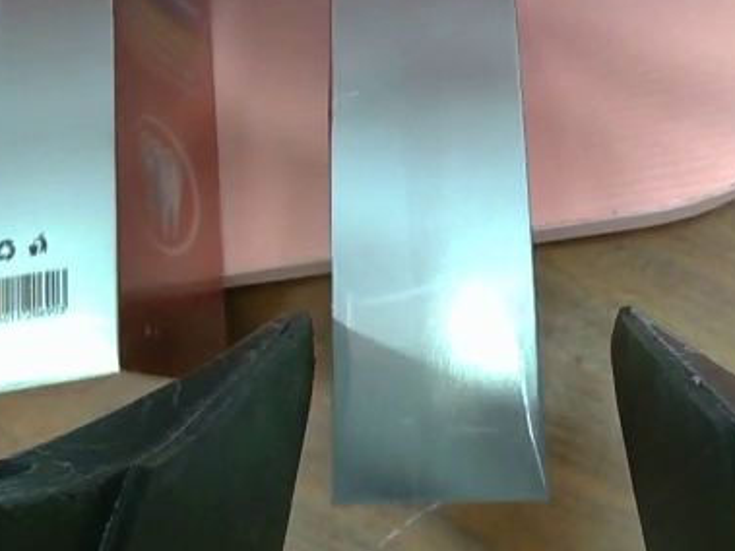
Measured against the claw, the toothpaste box at (28, 239) lies left.
